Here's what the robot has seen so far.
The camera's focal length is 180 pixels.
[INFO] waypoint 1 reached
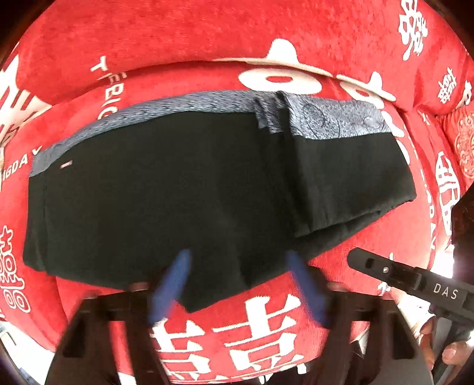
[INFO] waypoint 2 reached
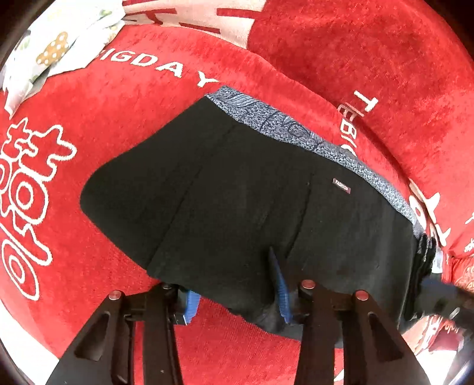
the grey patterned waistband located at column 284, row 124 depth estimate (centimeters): 15.5
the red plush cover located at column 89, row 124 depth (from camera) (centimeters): 11.4
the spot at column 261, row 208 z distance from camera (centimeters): 12.4
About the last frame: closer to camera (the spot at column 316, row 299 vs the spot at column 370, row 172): spot at column 316, row 299
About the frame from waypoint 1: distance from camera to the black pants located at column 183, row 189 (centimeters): 15.6
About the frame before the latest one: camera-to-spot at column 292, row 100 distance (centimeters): 15.6
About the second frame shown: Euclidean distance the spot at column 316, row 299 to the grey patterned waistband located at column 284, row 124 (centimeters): 14.4
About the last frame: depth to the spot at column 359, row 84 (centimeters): 16.0
